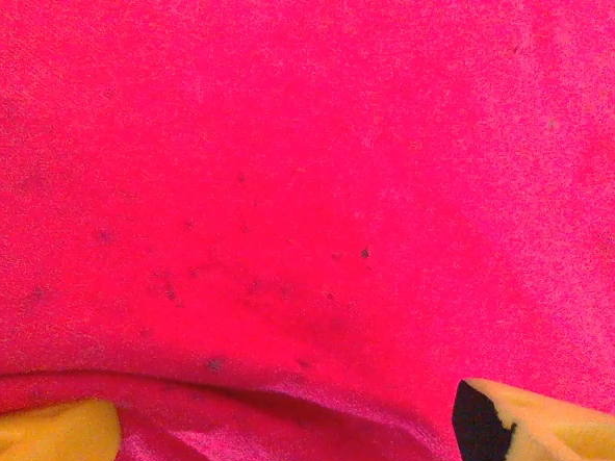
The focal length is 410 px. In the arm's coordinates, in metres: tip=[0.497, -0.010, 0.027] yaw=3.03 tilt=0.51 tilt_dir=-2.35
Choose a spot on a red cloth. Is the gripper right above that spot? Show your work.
Red cloth: at (253, 224)
Where the gripper would land: (272, 389)
Error right in the image ≈ -0.003 m
Error up in the image ≈ 0.041 m
Image right, in the arm's axes = (cos(yaw), sin(yaw)) = (cos(3.03), sin(3.03)) = (-0.994, 0.111)
Image up, in the arm's axes = (-sin(yaw), cos(yaw)) = (-0.111, -0.994)
Move = error right · image right + error up · image up = -0.003 · (-0.994, 0.111) + 0.041 · (-0.111, -0.994) = (-0.002, -0.041) m
New position = tip + move = (0.497, -0.010) + (-0.002, -0.041) = (0.495, -0.051) m
Length of the move = √((-0.002)² + (-0.041)²) = 0.041 m
Lined up (within 0.02 m)? 0.041 ≥ 0.02, so no
